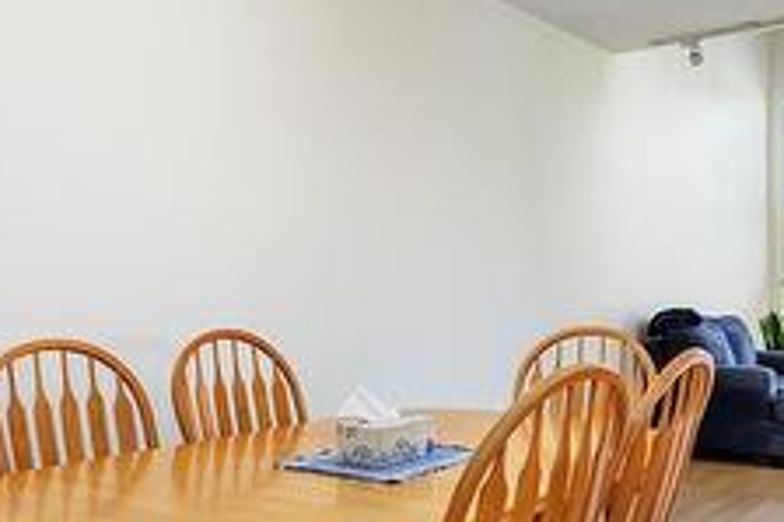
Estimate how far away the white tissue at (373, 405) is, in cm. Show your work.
Edge pixels: (340, 405), (402, 415)
Real size ≈ 13.9 cm
Apparent size = √((402 − 340)² + (415 − 405)²) = 63 px
Focal length ≈ 940 px
Distance = focal length × real size ÷ apparent size = 940 × 13.9 ÷ 63 = 207.4 cm
